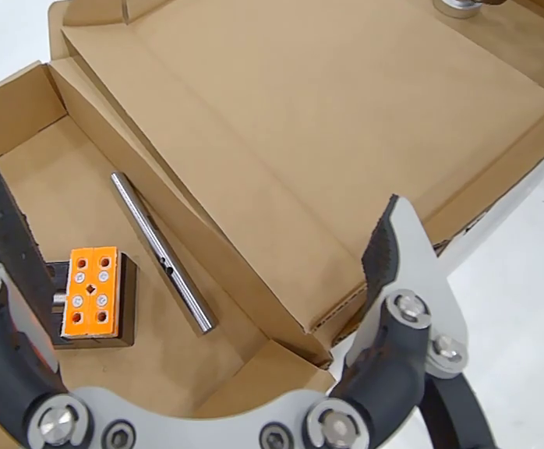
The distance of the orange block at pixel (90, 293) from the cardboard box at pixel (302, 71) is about 9.2 inches.
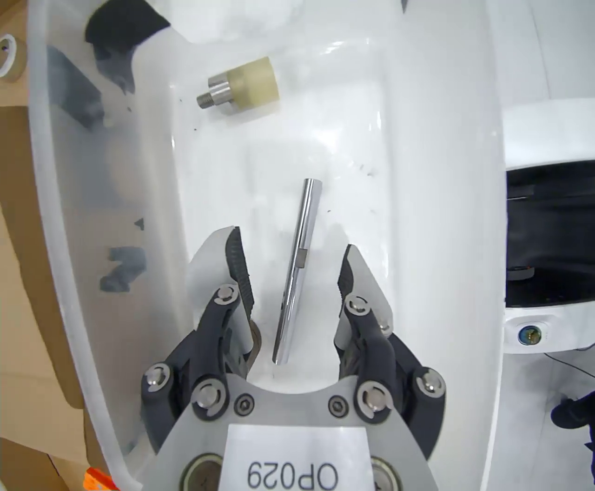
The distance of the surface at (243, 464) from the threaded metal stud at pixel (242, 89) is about 7.7 inches.
